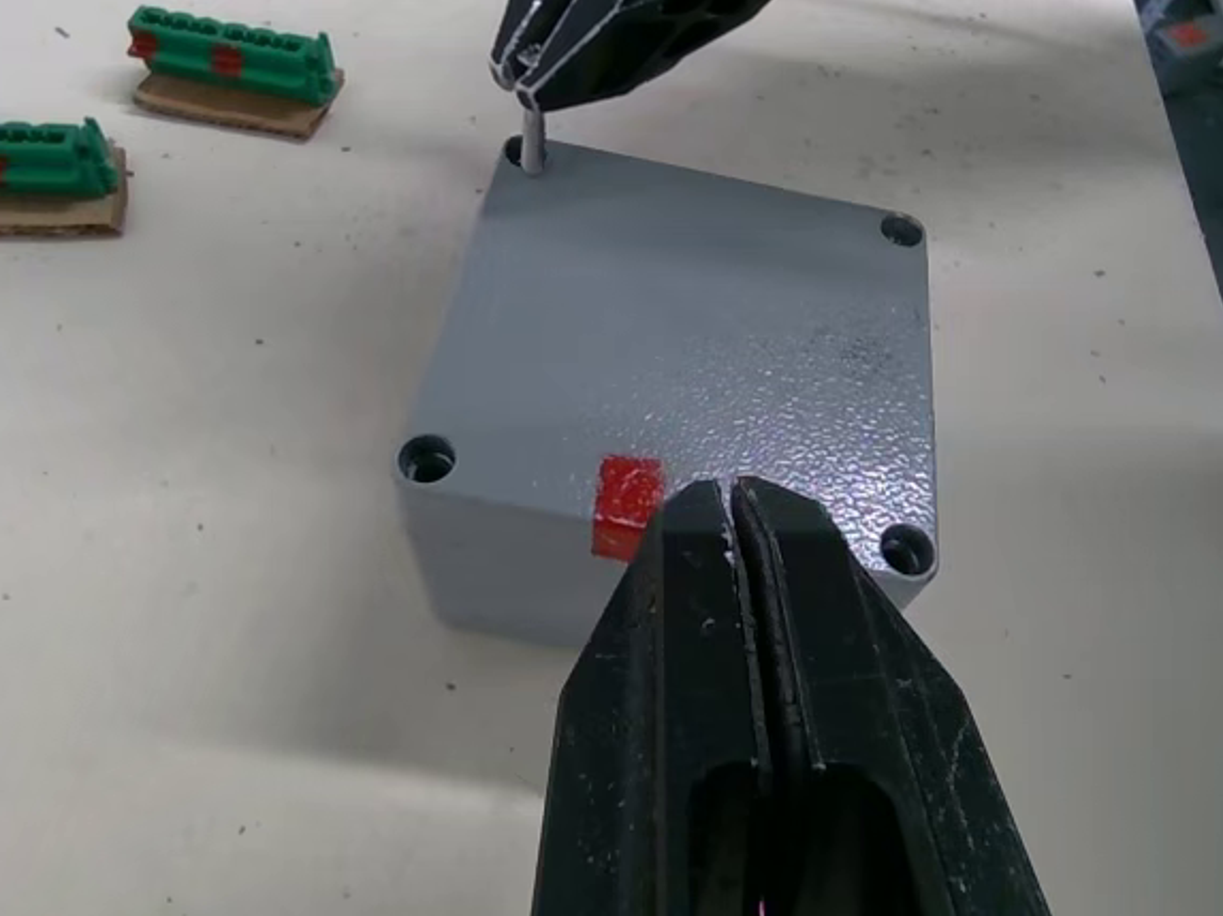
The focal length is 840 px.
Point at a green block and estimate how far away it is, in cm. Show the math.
Location: (188, 45)
Opposite edges: (132, 40), (334, 73)
Size in pixels = √((334 - 132)² + (73 - 40)²) = 205 px
True size ≈ 4.9 cm
Depth = focal length · true size / size in pixels = 840 · 4.9 / 205 = 20.1 cm
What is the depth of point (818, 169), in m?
0.238
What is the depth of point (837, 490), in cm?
12.0
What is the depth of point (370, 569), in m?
0.159
